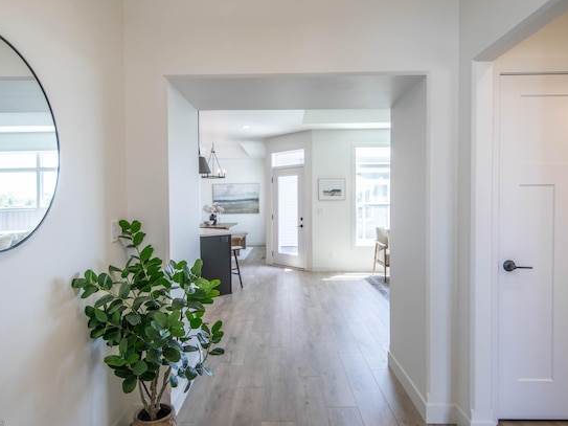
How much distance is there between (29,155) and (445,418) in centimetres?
256

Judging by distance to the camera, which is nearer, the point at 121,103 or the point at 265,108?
the point at 121,103

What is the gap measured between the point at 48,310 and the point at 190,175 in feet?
4.57

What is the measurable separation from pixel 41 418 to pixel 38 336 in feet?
1.08

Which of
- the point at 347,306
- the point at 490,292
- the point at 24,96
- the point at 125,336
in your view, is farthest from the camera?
the point at 347,306

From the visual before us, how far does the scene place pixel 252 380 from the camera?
2.42m

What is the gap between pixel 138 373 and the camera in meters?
1.37

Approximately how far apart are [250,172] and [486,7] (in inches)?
326

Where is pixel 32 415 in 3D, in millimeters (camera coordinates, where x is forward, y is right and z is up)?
(1200, -964, -775)

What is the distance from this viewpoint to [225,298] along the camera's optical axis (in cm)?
446

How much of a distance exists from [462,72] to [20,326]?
249cm

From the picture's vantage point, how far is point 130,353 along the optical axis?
4.65ft

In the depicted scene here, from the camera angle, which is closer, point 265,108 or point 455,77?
point 455,77

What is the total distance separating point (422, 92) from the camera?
204 cm

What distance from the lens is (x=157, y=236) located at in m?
1.99

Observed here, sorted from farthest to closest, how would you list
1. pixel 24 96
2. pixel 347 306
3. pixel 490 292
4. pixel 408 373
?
pixel 347 306 → pixel 408 373 → pixel 490 292 → pixel 24 96

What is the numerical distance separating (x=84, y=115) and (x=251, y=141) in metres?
6.11

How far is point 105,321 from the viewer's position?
56.5 inches

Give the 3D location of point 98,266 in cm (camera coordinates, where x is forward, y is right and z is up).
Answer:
(167, -98, -28)

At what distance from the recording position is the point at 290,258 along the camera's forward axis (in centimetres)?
660

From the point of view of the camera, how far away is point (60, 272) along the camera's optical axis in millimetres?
1372

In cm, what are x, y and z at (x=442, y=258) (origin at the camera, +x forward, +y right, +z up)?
(196, 97, -28)

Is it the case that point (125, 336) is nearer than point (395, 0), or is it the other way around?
point (125, 336)
